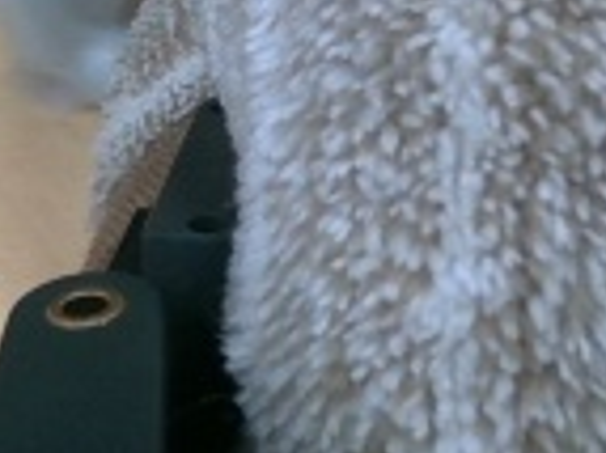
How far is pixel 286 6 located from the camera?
0.07 metres

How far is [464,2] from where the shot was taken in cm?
6.2

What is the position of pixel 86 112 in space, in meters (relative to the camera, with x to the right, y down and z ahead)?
(-0.030, -0.016, 0.130)

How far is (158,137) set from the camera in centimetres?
10.2

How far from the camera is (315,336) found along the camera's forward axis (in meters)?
0.07

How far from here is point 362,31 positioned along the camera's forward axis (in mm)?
65

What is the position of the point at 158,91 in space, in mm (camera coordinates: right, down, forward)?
(-16, -16, 105)

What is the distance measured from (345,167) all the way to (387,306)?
0.01 meters

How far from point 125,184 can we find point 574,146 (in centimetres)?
5.9

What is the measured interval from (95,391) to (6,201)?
6.9 centimetres

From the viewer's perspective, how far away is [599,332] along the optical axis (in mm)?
64

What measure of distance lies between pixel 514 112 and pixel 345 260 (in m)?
0.02

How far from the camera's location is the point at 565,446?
0.06 metres

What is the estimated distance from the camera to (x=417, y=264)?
0.06 m

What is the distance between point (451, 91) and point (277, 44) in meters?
0.01

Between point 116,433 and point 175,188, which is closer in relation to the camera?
point 116,433

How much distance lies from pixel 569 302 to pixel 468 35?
20 millimetres

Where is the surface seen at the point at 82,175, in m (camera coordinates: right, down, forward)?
(-0.028, -0.007, 0.119)

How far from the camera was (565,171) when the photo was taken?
0.06 meters
